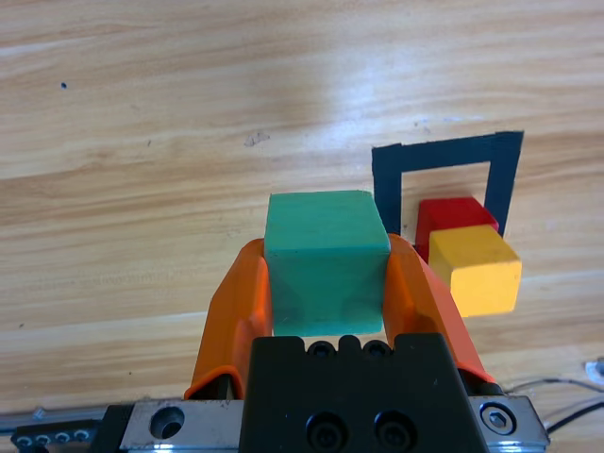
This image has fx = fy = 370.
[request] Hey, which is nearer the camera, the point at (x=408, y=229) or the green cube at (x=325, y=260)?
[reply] the green cube at (x=325, y=260)
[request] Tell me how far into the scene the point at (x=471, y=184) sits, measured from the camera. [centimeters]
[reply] 26.7 centimeters
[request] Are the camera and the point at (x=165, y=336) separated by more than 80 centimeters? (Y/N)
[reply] N
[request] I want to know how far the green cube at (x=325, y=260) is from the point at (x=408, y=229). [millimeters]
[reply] 180 millimeters
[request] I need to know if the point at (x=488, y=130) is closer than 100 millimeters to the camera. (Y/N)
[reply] N
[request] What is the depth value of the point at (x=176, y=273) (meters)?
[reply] 0.302 meters
